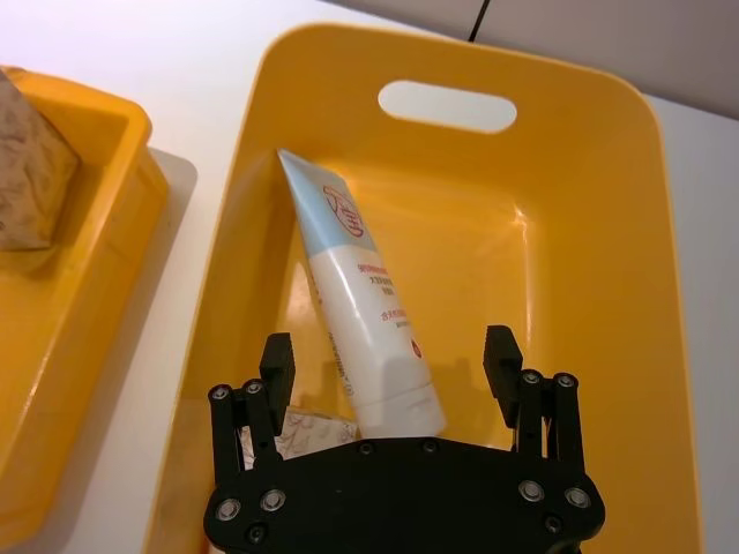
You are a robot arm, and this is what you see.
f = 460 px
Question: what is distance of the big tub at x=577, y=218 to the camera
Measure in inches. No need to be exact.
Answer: 11 in.

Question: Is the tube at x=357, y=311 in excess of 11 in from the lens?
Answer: Nope.

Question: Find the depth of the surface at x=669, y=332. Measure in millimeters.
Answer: 203 mm.

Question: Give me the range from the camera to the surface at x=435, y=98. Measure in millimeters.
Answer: 352 mm.

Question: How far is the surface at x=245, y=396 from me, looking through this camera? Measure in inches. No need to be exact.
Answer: 6 in.

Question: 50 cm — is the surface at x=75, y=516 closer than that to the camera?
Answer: Yep.

